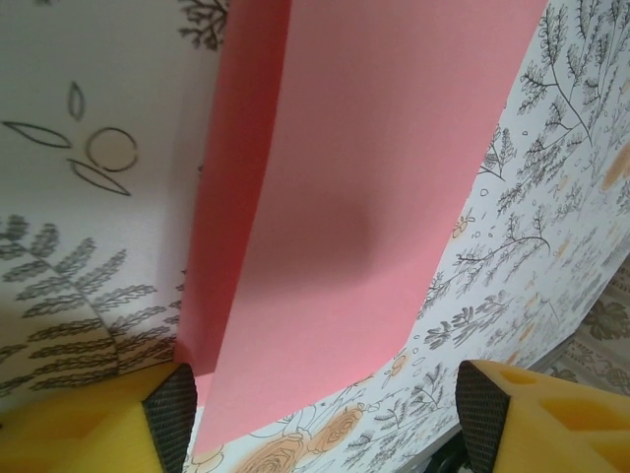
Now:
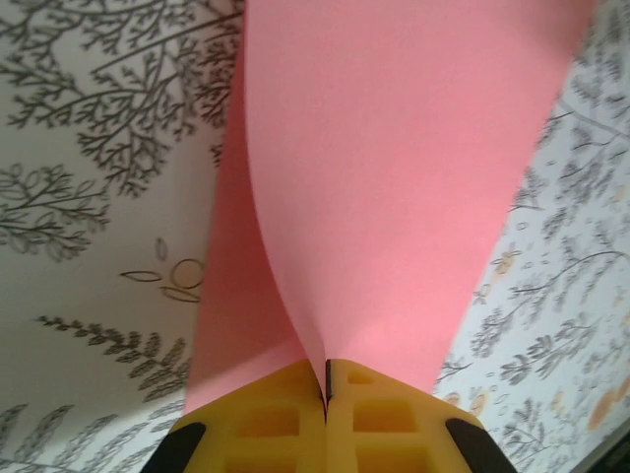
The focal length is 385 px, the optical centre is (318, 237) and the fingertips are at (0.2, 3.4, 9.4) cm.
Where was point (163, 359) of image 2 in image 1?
[60, 263]
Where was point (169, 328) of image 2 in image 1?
[74, 222]
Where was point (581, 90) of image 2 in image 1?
[570, 62]
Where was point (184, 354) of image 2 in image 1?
[91, 261]
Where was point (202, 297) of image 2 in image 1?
[131, 189]
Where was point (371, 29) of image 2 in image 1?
out of view
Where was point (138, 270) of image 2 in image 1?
[34, 124]
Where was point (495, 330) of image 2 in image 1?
[432, 294]
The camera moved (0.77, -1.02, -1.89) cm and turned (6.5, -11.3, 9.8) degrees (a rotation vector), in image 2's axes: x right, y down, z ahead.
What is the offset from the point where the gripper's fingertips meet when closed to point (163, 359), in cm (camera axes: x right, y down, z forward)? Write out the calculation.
In image 1: (60, 263)
Lens distortion: small
Corrected for the turn = (60, 263) rotated by (-6.5, 11.3, -9.8) degrees = (165, 337)
Shift in y = 337 - 359 = -22 px
Pixels from centre = 337 - 237 = 100 px
Depth = (focal length * move down - pixels from centre * move ahead) / shift = (385 * (-1.02) - 100 * (-1.89)) / (-22) = (-392.7 - (-189)) / (-22) = -203.7 / (-22) = 9.3 cm
Right of the camera = (x - centre x) * depth / focal length = (163 - 318) * 9.3 / 385 = -3.7 cm
Down from the camera = (y - centre y) * depth / focal length = (359 - 237) * 9.3 / 385 = 2.9 cm
Offset = (right, down, depth) - fingertips = (-3.7, 2.9, 9.3) - (0.2, 3.4, 9.4) = (-3.9, -0.5, -0.1) cm
Between the fingers? maybe
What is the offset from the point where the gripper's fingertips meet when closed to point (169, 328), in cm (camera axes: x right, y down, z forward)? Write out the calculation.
In image 1: (74, 222)
Lens distortion: small
Corrected for the turn = (74, 222) rotated by (-6.5, 11.3, -9.8) degrees = (173, 297)
Shift in y = 297 - 328 = -31 px
Pixels from centre = 297 - 237 = 60 px
Depth = (focal length * move down - pixels from centre * move ahead) / shift = (385 * (-1.02) - 60 * (-1.89)) / (-31) = (-392.7 - (-113.4)) / (-31) = -279.3 / (-31) = 9.0 cm
Right of the camera = (x - centre x) * depth / focal length = (169 - 318) * 9.0 / 385 = -3.5 cm
Down from the camera = (y - centre y) * depth / focal length = (328 - 237) * 9.0 / 385 = 2.1 cm
Offset = (right, down, depth) - fingertips = (-3.5, 2.1, 9.0) - (0.2, 3.4, 9.4) = (-3.7, -1.3, -0.4) cm
Between the fingers? maybe
